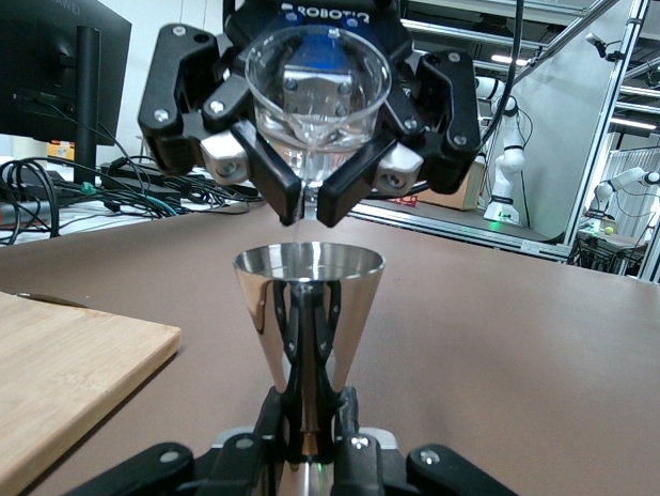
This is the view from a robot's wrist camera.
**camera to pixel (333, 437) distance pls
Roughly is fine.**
13 centimetres

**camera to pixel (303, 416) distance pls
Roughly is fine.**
13 centimetres

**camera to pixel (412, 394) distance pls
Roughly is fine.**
32 centimetres

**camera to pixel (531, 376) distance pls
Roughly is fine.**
40 centimetres

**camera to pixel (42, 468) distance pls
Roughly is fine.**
19 centimetres

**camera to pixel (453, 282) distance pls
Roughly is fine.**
73 centimetres

